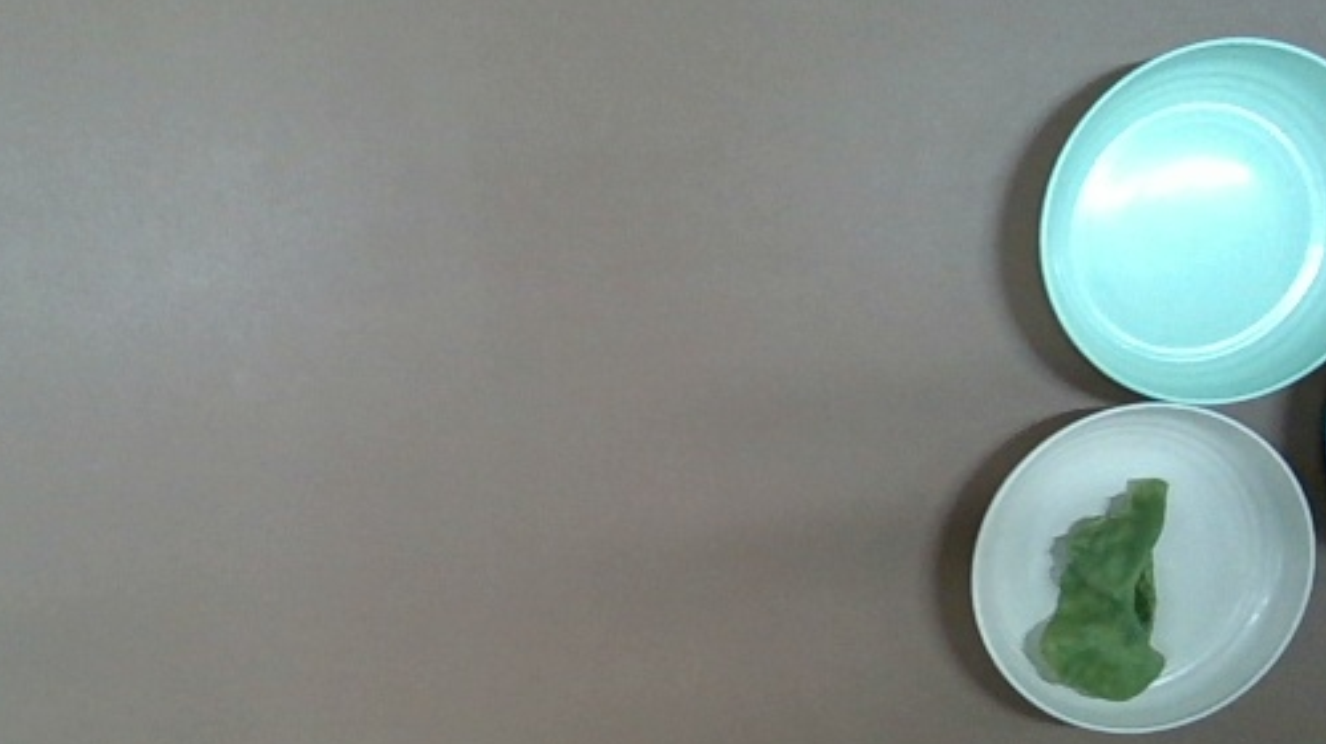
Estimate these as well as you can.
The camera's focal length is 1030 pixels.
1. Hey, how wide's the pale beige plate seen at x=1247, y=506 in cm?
approximately 19.8 cm
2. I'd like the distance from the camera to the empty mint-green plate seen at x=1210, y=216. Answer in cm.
approximately 58.0 cm
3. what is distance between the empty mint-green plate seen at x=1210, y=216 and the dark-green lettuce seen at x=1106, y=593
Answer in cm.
approximately 22.3 cm
